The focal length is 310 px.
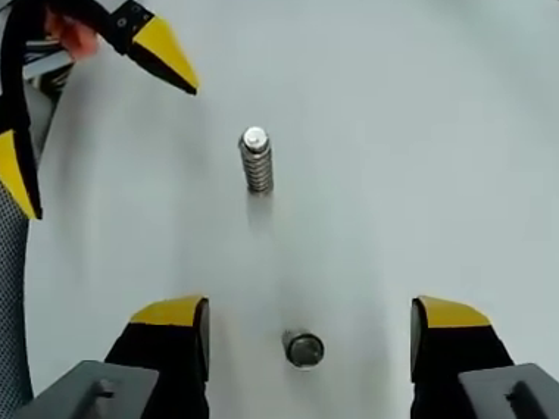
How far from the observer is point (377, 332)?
16.6cm

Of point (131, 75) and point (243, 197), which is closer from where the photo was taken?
point (243, 197)

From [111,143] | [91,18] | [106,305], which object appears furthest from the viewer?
[111,143]

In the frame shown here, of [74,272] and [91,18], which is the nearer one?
[91,18]

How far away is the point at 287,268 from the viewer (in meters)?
0.180

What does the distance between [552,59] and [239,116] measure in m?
0.426

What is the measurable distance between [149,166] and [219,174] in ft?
0.172

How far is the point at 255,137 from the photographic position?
142mm

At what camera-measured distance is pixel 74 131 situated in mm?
216

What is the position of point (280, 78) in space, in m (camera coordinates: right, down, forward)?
(0.000, -0.103, 0.231)

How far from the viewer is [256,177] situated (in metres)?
0.174

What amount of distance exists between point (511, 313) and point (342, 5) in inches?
12.84

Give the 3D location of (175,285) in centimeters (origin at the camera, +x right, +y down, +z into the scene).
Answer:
(-6.2, 4.7, 17.5)

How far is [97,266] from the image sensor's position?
0.584 feet

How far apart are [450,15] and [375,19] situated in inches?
4.48

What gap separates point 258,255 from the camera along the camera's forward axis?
183 millimetres

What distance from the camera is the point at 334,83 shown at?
0.231 m

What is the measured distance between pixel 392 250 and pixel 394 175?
0.053 m

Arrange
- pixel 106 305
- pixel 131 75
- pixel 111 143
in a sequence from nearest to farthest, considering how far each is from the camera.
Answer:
pixel 106 305 < pixel 111 143 < pixel 131 75

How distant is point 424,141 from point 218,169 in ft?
0.496

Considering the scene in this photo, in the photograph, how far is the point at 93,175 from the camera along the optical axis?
0.201m

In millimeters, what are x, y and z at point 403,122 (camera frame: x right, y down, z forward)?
(95, -65, 218)
